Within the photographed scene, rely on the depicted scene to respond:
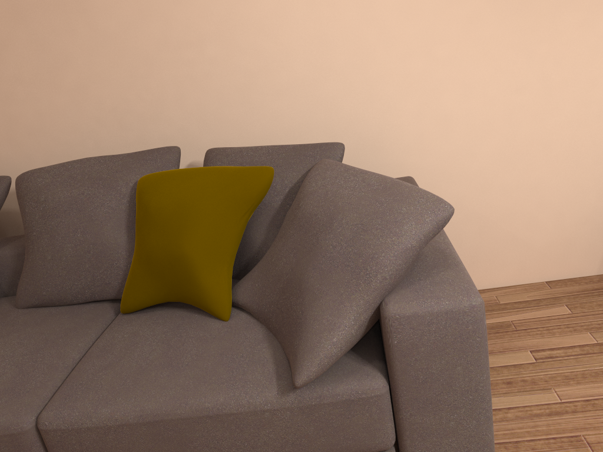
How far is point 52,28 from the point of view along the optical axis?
8.27ft

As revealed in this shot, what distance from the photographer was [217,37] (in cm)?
249

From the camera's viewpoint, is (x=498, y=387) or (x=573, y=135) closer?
(x=498, y=387)

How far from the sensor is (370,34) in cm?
245

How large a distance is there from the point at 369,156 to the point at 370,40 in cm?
55

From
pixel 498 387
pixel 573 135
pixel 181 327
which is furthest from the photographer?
pixel 573 135

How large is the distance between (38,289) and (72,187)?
17.8 inches

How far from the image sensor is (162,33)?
8.19 feet

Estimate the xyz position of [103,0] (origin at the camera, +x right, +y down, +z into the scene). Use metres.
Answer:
(-0.94, -1.06, 2.46)

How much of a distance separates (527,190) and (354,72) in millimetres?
1068

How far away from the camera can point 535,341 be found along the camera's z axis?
233cm

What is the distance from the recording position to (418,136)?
102 inches

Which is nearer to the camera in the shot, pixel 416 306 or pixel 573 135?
pixel 416 306

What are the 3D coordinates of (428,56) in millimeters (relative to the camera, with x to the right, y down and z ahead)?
(601, -798, 2463)

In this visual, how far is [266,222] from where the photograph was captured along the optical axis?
6.47ft

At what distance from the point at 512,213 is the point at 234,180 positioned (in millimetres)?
1587

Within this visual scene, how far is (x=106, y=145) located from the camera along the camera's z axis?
8.86ft

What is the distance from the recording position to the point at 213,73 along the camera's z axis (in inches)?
100

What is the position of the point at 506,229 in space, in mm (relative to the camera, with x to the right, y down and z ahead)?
(1072, 20, 2729)

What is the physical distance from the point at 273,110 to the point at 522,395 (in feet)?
5.52

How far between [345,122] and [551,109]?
0.99 metres

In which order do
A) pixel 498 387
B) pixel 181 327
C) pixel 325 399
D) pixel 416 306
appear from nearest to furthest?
pixel 416 306, pixel 325 399, pixel 181 327, pixel 498 387

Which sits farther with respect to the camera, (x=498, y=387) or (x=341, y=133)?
(x=341, y=133)
